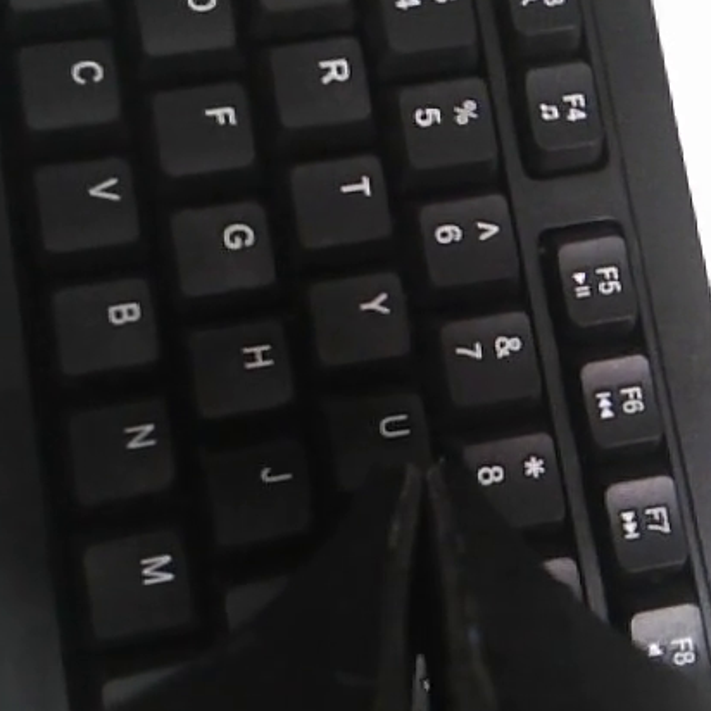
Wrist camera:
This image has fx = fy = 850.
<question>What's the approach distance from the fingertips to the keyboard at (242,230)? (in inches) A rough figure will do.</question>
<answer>It's 1 inch.</answer>
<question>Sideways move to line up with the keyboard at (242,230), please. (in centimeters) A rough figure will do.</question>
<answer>Estimate: 3 centimeters left.</answer>
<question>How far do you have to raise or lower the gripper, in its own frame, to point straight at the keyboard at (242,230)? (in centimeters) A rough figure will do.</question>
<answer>Move 4 centimeters up.</answer>
